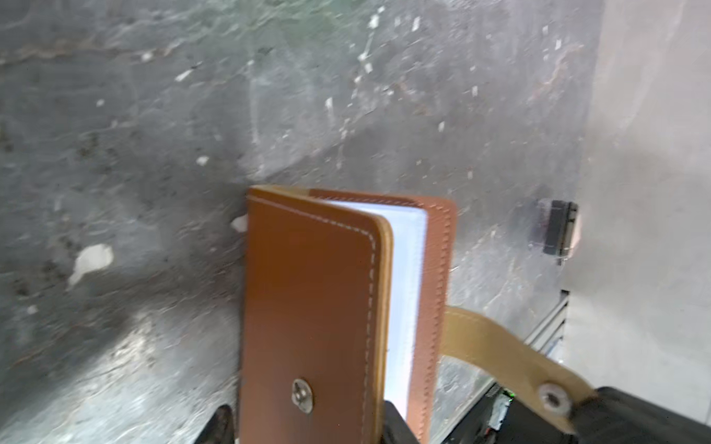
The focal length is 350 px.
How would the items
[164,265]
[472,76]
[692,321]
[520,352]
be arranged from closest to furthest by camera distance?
1. [164,265]
2. [520,352]
3. [472,76]
4. [692,321]

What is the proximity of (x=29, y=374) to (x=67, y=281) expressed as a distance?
26mm

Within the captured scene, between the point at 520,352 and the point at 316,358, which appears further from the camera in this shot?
the point at 520,352

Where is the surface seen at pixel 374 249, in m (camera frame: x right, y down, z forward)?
(0.004, 0.006, 0.081)

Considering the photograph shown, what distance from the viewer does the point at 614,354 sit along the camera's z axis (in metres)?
0.617

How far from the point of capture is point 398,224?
0.436 feet

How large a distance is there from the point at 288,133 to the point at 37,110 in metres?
0.083

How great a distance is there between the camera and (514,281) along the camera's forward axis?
406 mm

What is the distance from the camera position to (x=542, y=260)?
0.480 metres

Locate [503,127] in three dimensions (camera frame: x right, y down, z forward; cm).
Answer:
(12.1, -7.4, 31.8)

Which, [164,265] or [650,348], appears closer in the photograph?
[164,265]

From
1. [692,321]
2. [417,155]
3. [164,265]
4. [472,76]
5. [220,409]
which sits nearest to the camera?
[220,409]

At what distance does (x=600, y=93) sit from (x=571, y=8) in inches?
8.41

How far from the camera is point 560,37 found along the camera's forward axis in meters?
0.399

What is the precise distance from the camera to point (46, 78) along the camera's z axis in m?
0.080

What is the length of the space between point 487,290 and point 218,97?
30.3 centimetres

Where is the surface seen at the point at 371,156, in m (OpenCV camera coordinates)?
(0.007, -0.032, 0.187)

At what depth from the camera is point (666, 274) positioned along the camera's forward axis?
1.845ft

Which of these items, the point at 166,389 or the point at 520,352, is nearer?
the point at 166,389

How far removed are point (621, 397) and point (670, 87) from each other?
0.577 metres

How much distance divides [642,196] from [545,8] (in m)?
0.352

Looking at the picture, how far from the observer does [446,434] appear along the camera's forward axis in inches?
12.74

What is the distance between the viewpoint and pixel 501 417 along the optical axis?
393 millimetres
